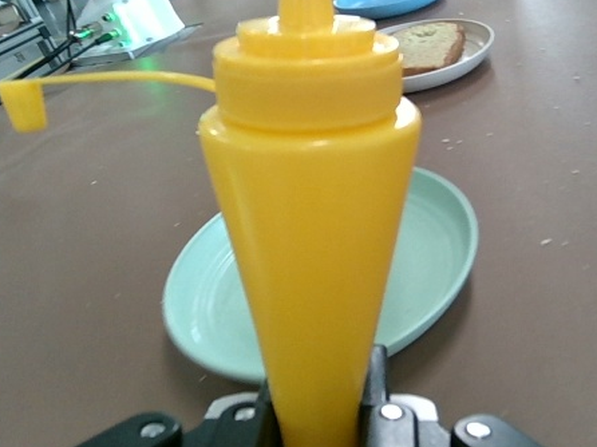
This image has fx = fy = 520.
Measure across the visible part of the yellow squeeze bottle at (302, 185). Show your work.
Real span ≈ 3.8 cm
Edge pixels: (209, 169), (402, 204)
Span in the image = sqrt((402 - 209)^2 + (204 - 169)^2) = 196 px
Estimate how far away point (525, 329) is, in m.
0.28
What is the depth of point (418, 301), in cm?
29.9
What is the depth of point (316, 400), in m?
0.12
